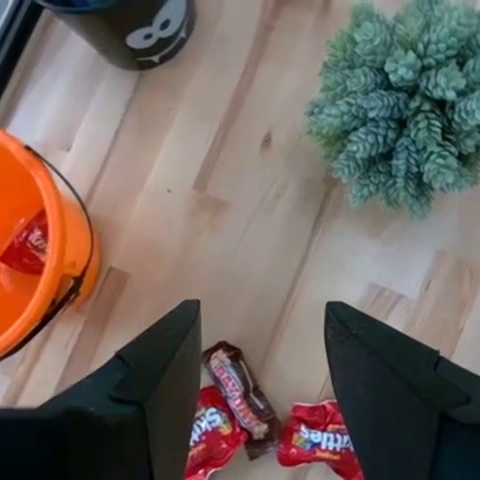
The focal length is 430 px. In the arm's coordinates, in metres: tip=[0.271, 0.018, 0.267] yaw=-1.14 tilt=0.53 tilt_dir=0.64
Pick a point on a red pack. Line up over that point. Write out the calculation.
Red pack: pixel (315, 434)
Spot straight below the gripper: (276, 319)
Offset right in the picture ~ 0.029 m
Offset up in the picture ~ -0.090 m
Picture right, in the arm's axes = (cos(yaw), sin(yaw)) = (cos(-1.14), sin(-1.14)) = (0.418, -0.909)
Picture up, in the arm's axes = (-sin(yaw), cos(yaw)) = (0.909, 0.418)
Move = offset right * picture right + offset up * picture up = 0.029 * (0.418, -0.909) + (-0.090) * (0.909, 0.418) = (-0.070, -0.064) m
Goal = tip + move = (0.271, 0.018) + (-0.070, -0.064) = (0.201, -0.046) m
Distance to move = sqrt((-0.070)**2 + (-0.064)**2) = 0.095 m
Lined up before the move (within 0.02 m)? 0.095 >= 0.02, so no
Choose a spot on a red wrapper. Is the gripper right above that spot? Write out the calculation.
Red wrapper: pixel (219, 435)
Spot straight below the gripper: (276, 319)
Offset right in the picture ~ -0.047 m
Offset up in the picture ~ -0.094 m
Picture right, in the arm's axes = (cos(yaw), sin(yaw)) = (cos(-1.14), sin(-1.14)) = (0.418, -0.909)
Picture up, in the arm's axes = (-sin(yaw), cos(yaw)) = (0.909, 0.418)
Move = offset right * picture right + offset up * picture up = -0.047 * (0.418, -0.909) + (-0.094) * (0.909, 0.418) = (-0.105, 0.003) m
Goal = tip + move = (0.271, 0.018) + (-0.105, 0.003) = (0.166, 0.021) m
Distance to move = sqrt((-0.105)**2 + 0.003**2) = 0.105 m
Lined up (within 0.02 m)? 0.105 >= 0.02, so no
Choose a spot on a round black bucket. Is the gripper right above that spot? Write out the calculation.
Round black bucket: pixel (136, 31)
Spot straight below the gripper: (276, 319)
Offset right in the picture ~ -0.108 m
Offset up in the picture ~ 0.232 m
Picture right, in the arm's axes = (cos(yaw), sin(yaw)) = (cos(-1.14), sin(-1.14)) = (0.418, -0.909)
Picture up, in the arm's axes = (-sin(yaw), cos(yaw)) = (0.909, 0.418)
Move = offset right * picture right + offset up * picture up = -0.108 * (0.418, -0.909) + 0.232 * (0.909, 0.418) = (0.166, 0.195) m
Goal = tip + move = (0.271, 0.018) + (0.166, 0.195) = (0.437, 0.213) m
Distance to move = sqrt(0.166**2 + 0.195**2) = 0.256 m
Lined up (within 0.02 m)? 0.256 >= 0.02, so no
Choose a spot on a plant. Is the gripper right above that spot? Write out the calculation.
Plant: pixel (418, 111)
Spot straight below the gripper: (276, 319)
Offset right in the picture ~ 0.090 m
Offset up in the picture ~ 0.125 m
Picture right, in the arm's axes = (cos(yaw), sin(yaw)) = (cos(-1.14), sin(-1.14)) = (0.418, -0.909)
Picture up, in the arm's axes = (-sin(yaw), cos(yaw)) = (0.909, 0.418)
Move = offset right * picture right + offset up * picture up = 0.090 * (0.418, -0.909) + 0.125 * (0.909, 0.418) = (0.151, -0.030) m
Goal = tip + move = (0.271, 0.018) + (0.151, -0.030) = (0.422, -0.012) m
Distance to move = sqrt(0.151**2 + (-0.030)**2) = 0.154 m
Lined up (within 0.02 m)? 0.154 >= 0.02, so no
